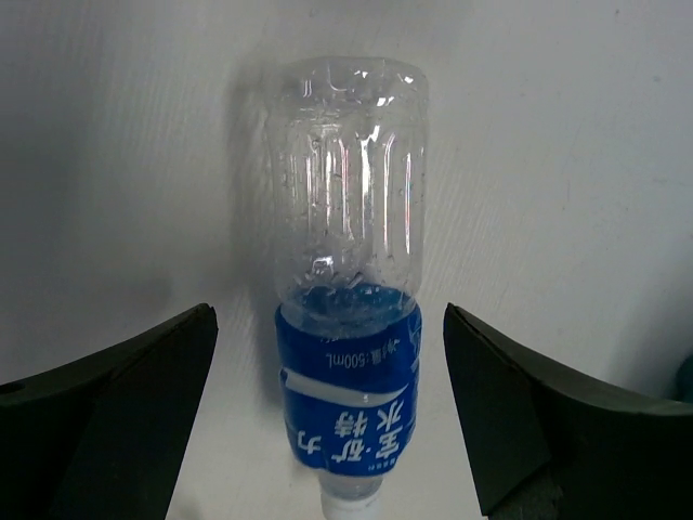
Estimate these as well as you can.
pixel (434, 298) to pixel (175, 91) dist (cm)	17
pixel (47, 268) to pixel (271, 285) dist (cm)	9
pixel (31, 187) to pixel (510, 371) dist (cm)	18
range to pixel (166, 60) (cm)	17
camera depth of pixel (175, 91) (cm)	17
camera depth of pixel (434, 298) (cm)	24
